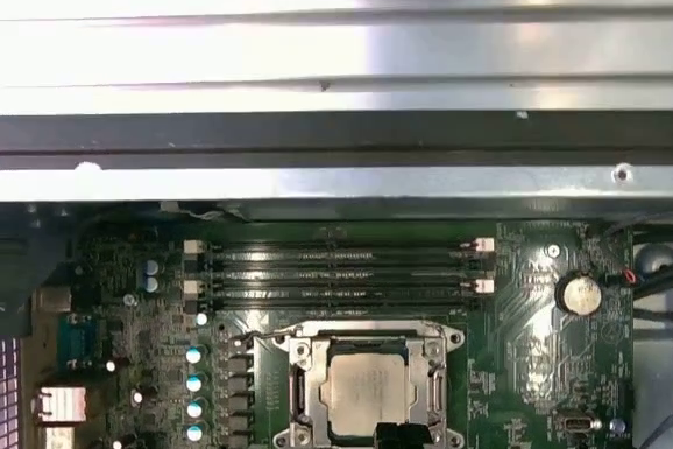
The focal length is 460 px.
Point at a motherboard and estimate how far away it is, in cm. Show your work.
Position in the image: (234, 356)
Edges: (42, 381), (631, 376)
Span in pixels = √((631 - 42)² + (381 - 376)²) = 589 px
Physical span ≈ 31.1 cm
Depth = focal length · physical span / span in pixels = 460 · 31.1 / 589 = 24.3 cm
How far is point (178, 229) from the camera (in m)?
0.254
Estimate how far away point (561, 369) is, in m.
0.252
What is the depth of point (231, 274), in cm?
25.1
